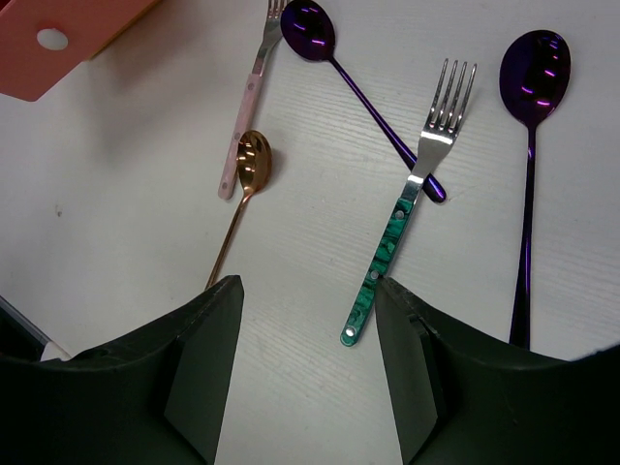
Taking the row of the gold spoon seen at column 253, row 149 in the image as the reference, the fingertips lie below it.
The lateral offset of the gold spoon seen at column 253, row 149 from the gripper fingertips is 4.5 cm to the left.
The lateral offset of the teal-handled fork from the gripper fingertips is 9.4 cm to the right.
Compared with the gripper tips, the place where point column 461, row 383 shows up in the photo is lower.
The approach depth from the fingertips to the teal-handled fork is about 14.8 cm.
